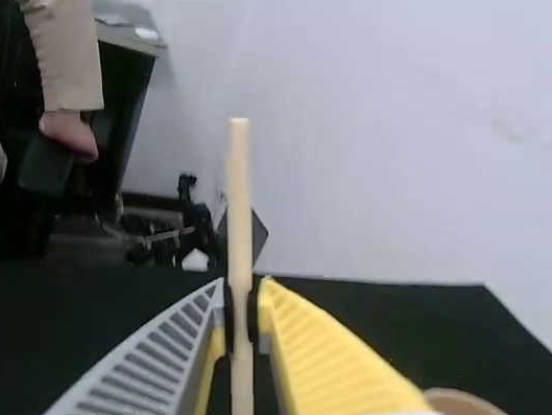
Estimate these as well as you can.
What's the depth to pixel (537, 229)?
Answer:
67.5 centimeters
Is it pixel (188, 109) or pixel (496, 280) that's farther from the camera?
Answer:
pixel (188, 109)
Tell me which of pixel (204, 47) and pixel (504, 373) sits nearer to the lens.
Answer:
pixel (504, 373)
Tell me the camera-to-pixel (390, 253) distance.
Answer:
90.6 centimeters
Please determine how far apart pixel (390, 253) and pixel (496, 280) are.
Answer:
21.3 centimeters
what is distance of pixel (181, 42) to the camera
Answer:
140.4 centimeters
